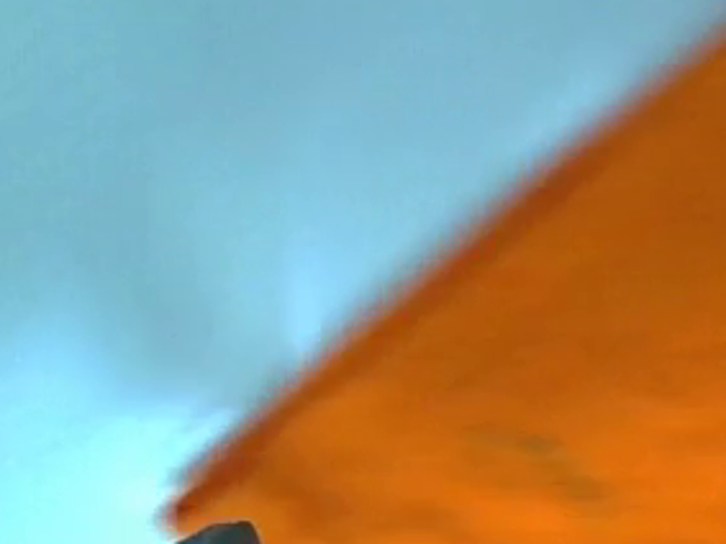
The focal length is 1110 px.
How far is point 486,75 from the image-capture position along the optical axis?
6.59 inches

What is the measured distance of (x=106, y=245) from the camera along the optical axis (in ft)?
0.578

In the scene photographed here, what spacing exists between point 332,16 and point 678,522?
105mm

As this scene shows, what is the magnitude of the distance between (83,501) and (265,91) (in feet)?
0.245

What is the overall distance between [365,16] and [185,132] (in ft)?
0.101

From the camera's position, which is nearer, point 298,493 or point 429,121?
point 429,121

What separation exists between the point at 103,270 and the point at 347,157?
0.040m

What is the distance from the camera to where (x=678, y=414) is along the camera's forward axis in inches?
7.35

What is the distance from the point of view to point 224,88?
16.8 centimetres

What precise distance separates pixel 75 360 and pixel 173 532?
3.4 centimetres

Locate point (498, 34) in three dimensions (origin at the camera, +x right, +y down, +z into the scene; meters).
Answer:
(0.020, -0.035, 0.165)

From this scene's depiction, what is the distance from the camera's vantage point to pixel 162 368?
0.183m

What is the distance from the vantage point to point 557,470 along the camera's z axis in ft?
0.624

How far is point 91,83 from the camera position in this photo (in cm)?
16.8

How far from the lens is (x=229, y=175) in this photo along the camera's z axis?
0.172 meters

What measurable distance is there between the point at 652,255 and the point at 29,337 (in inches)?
3.84

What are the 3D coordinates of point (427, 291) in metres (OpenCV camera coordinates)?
(0.010, 0.003, 0.180)

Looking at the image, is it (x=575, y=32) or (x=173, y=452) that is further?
(x=173, y=452)

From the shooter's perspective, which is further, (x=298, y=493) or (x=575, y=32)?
(x=298, y=493)

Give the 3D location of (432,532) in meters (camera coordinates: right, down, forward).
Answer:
(0.012, 0.045, 0.194)

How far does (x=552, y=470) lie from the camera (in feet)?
0.624
